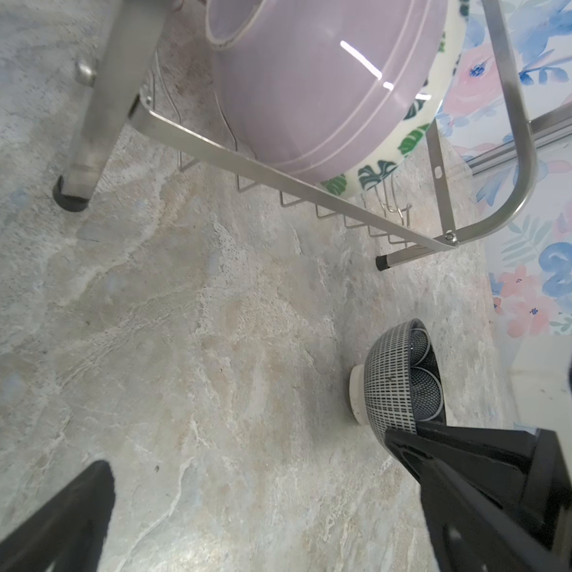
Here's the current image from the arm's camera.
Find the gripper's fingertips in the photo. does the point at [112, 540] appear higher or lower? Lower
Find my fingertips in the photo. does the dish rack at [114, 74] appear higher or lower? Higher
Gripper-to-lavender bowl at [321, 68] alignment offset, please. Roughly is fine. Right by 1 in, then up by 4 in
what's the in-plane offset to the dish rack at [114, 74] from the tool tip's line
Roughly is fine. Left by 2 in, then up by 4 in
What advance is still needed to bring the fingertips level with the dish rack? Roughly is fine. About 2 in
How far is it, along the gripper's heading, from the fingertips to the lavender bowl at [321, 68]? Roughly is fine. About 3 in
